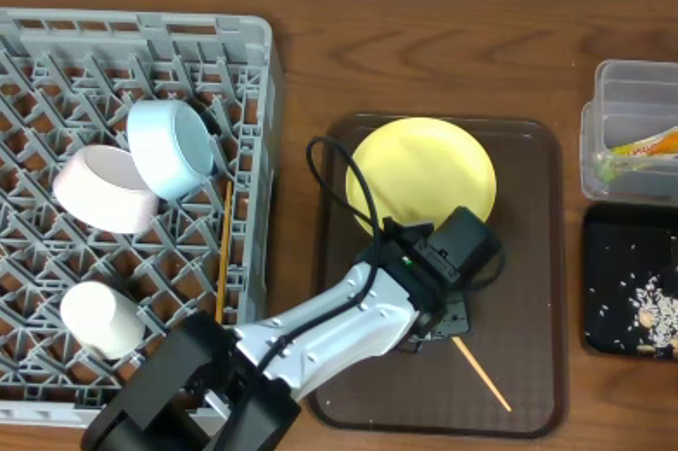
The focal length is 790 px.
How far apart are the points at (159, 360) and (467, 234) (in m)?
0.32
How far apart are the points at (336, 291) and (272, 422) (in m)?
0.15
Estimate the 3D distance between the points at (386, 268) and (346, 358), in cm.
9.7
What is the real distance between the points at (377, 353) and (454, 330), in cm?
20.6
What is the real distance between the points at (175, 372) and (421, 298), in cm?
22.2
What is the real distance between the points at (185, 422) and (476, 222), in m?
0.32
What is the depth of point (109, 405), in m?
0.48
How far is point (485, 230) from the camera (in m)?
0.69
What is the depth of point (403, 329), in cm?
61.0
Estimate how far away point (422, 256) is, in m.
0.70
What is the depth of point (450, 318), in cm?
80.9
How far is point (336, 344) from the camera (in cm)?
53.4
